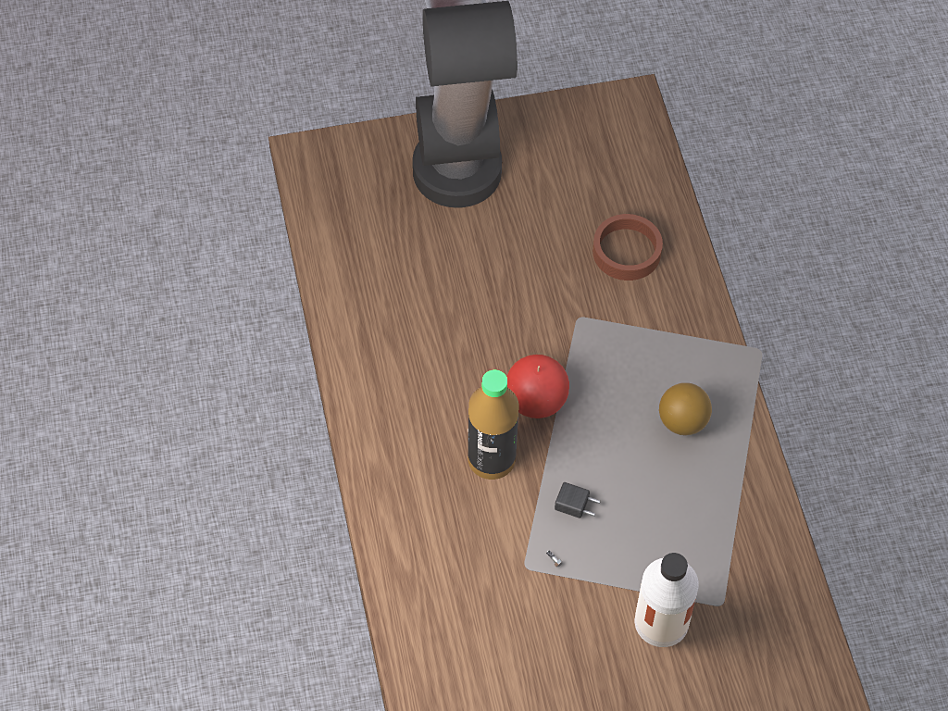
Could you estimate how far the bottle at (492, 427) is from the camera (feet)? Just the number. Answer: 7.9
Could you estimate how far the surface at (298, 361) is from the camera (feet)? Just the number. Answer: 11.3
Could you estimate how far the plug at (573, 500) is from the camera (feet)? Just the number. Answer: 8.1
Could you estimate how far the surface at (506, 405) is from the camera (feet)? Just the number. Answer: 7.8
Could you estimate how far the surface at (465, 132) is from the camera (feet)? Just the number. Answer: 8.5
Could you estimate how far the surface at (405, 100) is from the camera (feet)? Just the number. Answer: 12.2
